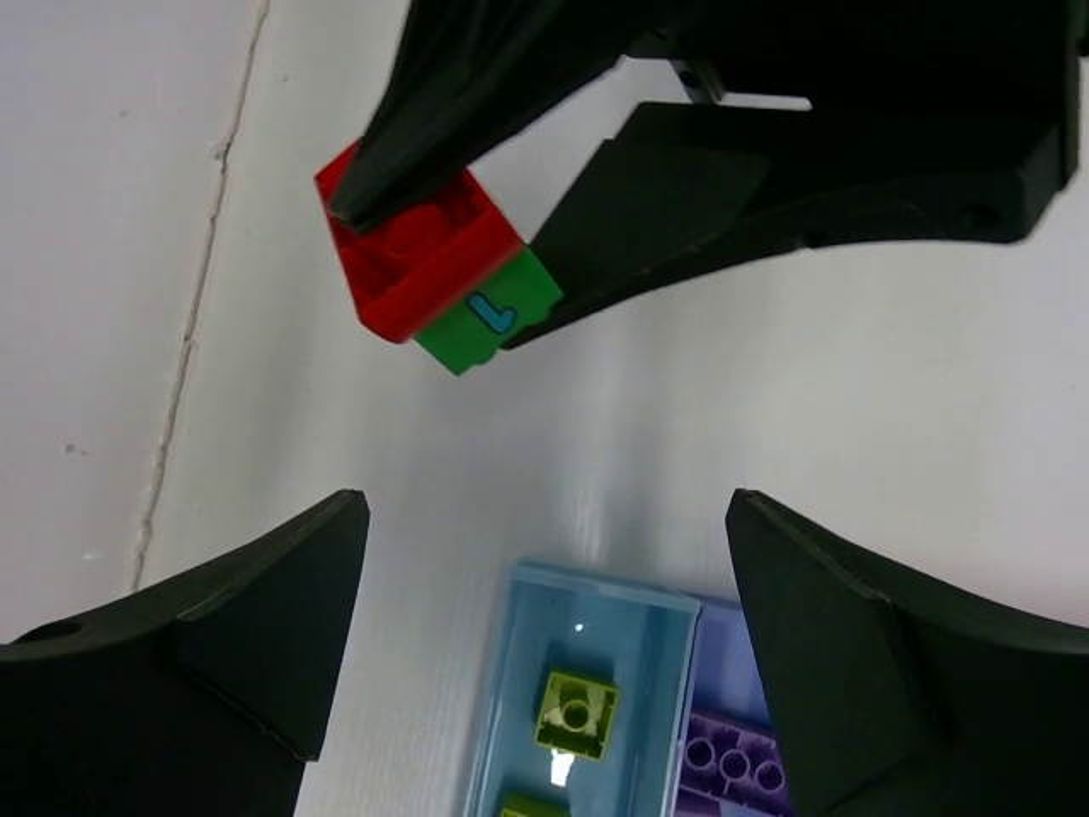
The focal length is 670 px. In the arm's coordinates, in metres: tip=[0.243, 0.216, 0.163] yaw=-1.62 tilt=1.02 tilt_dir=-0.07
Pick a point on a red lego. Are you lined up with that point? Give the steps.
Red lego: at (410, 268)
Spot straight below the gripper: (538, 523)
Error right in the picture ≈ -0.025 m
Error up in the picture ≈ 0.046 m
Picture right, in the arm's axes = (cos(yaw), sin(yaw)) = (cos(-1.62), sin(-1.62)) = (-0.049, -0.999)
Picture up, in the arm's axes = (-sin(yaw), cos(yaw)) = (0.999, -0.049)
Move = error right × picture right + error up × picture up = -0.025 × (-0.049, -0.999) + 0.046 × (0.999, -0.049) = (0.047, 0.023) m
Target = tip + move = (0.243, 0.216) + (0.047, 0.023) = (0.290, 0.239) m
Length of the move = √(0.047² + 0.023²) = 0.052 m
Lined up (within 0.02 m)? 0.052 ≥ 0.02, so no
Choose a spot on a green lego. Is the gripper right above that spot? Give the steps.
Green lego: at (575, 705)
Spot straight below the gripper: (538, 523)
Error right in the picture ≈ 0.016 m
Error up in the picture ≈ -0.080 m
Picture right, in the arm's axes = (cos(yaw), sin(yaw)) = (cos(-1.62), sin(-1.62)) = (-0.049, -0.999)
Picture up, in the arm's axes = (-sin(yaw), cos(yaw)) = (0.999, -0.049)
Move = error right × picture right + error up × picture up = 0.016 × (-0.049, -0.999) + (-0.080) × (0.999, -0.049) = (-0.081, -0.012) m
Target = tip + move = (0.243, 0.216) + (-0.081, -0.012) = (0.162, 0.204) m
Length of the move = √((-0.081)² + (-0.012)²) = 0.082 m
Lined up (within 0.02 m)? 0.082 ≥ 0.02, so no
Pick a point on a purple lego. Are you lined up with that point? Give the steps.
Purple lego: at (732, 765)
Spot straight below the gripper: (538, 523)
Error right in the picture ≈ 0.084 m
Error up in the picture ≈ -0.106 m
Picture right, in the arm's axes = (cos(yaw), sin(yaw)) = (cos(-1.62), sin(-1.62)) = (-0.049, -0.999)
Picture up, in the arm's axes = (-sin(yaw), cos(yaw)) = (0.999, -0.049)
Move = error right × picture right + error up × picture up = 0.084 × (-0.049, -0.999) + (-0.106) × (0.999, -0.049) = (-0.110, -0.079) m
Target = tip + move = (0.243, 0.216) + (-0.110, -0.079) = (0.133, 0.137) m
Length of the move = √((-0.110)² + (-0.079)²) = 0.135 m
Lined up (within 0.02 m)? 0.135 ≥ 0.02, so no
